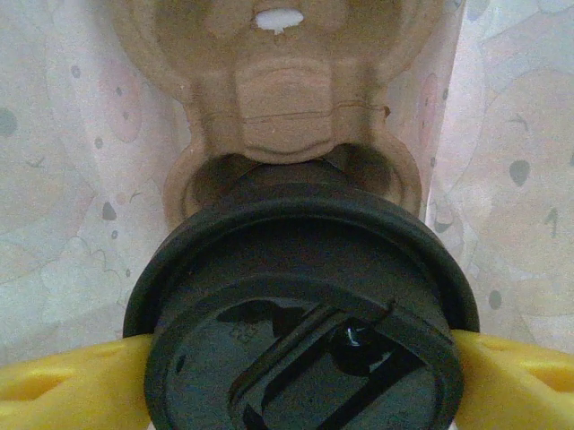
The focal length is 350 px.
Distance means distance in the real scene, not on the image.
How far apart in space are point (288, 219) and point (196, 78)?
0.228 ft

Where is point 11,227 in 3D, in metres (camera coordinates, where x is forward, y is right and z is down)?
(0.189, -0.150, 0.007)

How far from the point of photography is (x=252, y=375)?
0.262 ft

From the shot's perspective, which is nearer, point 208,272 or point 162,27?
point 208,272

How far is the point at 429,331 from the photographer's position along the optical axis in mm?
72

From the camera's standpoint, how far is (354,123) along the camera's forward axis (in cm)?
13.0

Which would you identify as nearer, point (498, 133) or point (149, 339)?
point (149, 339)

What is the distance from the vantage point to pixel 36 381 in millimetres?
73

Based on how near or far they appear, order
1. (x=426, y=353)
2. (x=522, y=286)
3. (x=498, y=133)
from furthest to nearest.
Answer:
(x=522, y=286)
(x=498, y=133)
(x=426, y=353)

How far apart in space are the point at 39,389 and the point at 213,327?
1.47 inches

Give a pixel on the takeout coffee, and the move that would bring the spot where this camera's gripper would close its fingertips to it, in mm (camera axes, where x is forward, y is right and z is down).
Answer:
[300, 331], offset (-19, 1, -10)

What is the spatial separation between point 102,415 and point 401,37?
0.134 m

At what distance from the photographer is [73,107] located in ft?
0.528

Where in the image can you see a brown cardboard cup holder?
[288,107]

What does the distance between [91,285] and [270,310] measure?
180 millimetres

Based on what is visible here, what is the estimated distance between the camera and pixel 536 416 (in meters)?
0.060

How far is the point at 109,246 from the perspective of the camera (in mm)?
198

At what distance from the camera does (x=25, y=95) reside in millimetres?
157

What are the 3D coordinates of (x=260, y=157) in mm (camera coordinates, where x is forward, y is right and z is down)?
(133, -10, -22)
